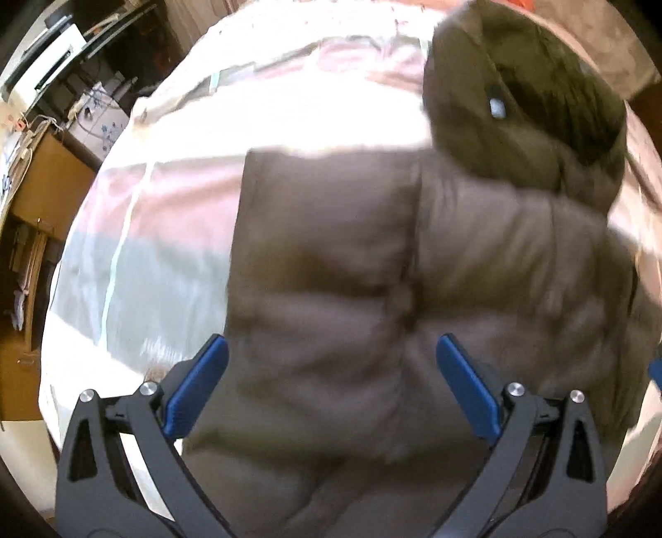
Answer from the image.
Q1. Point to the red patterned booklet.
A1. I don't see a red patterned booklet.

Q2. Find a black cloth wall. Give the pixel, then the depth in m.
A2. I don't see a black cloth wall.

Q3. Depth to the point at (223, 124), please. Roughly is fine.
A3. Approx. 0.29 meters

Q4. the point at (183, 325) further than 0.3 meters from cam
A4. Nope

